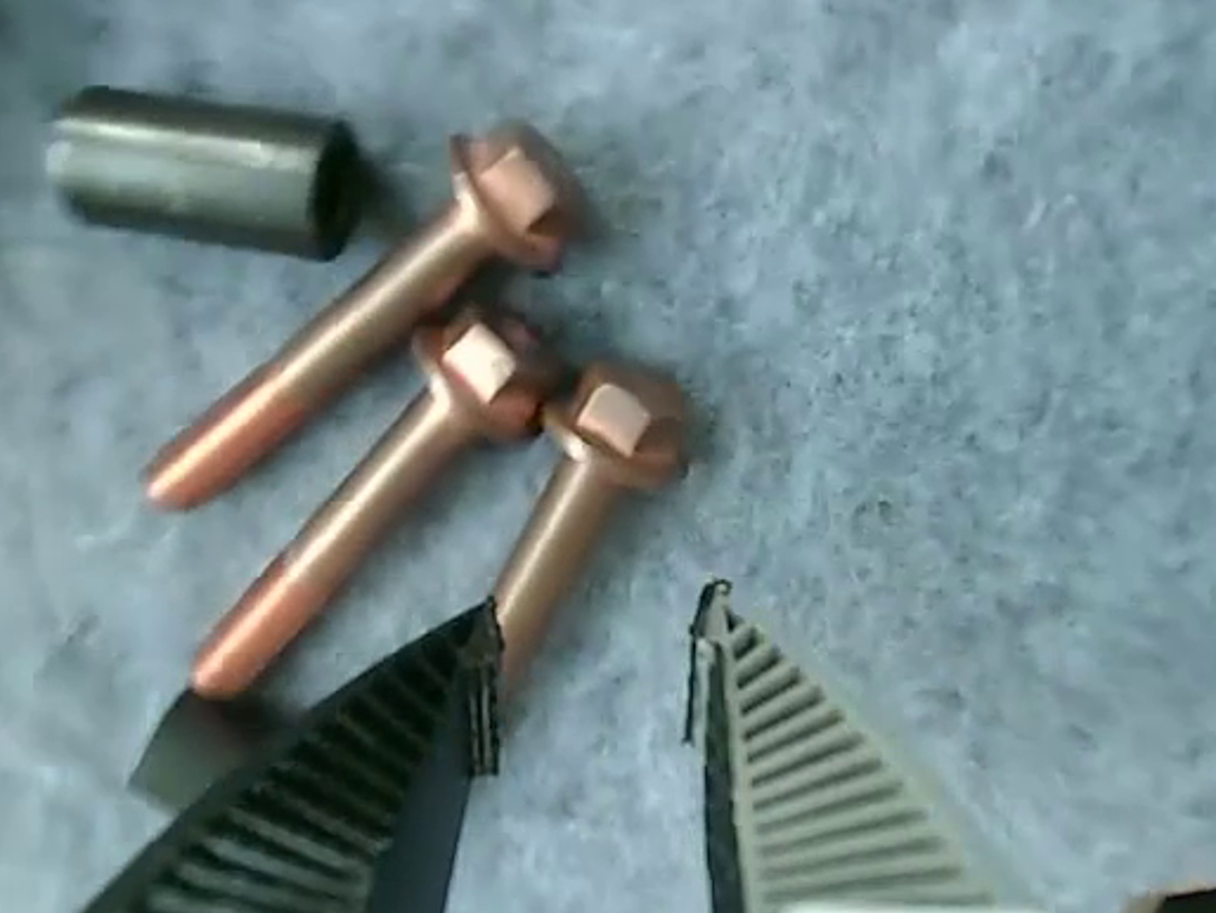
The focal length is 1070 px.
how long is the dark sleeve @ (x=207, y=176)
The longest measurement of the dark sleeve @ (x=207, y=176) is around 3.9 cm.
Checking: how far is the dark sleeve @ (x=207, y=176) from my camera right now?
The dark sleeve @ (x=207, y=176) sits 13.4 cm from the camera.
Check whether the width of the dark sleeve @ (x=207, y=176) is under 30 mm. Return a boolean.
true
